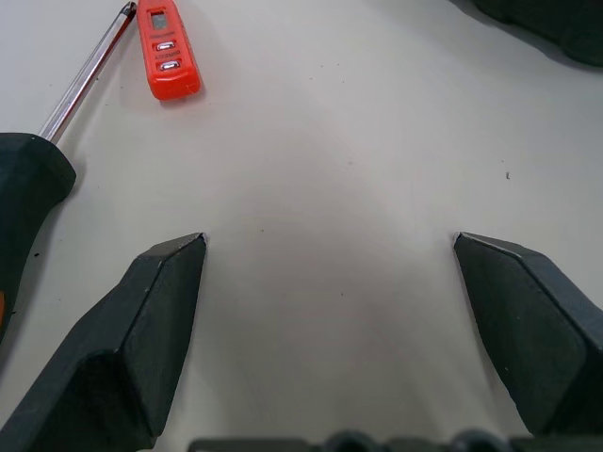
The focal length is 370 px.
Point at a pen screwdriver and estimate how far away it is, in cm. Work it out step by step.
Pixel: (167, 52)
Edge pixels: (143, 55), (188, 40)
Size in the image = √((188 − 143)² + (55 − 40)²) = 47 px
Actual size ≈ 1.8 cm
Depth = focal length × actual size / size in the image = 370 × 1.8 / 47 = 14.2 cm
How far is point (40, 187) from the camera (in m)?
0.10
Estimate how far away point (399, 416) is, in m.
0.08
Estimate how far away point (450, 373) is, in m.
0.09
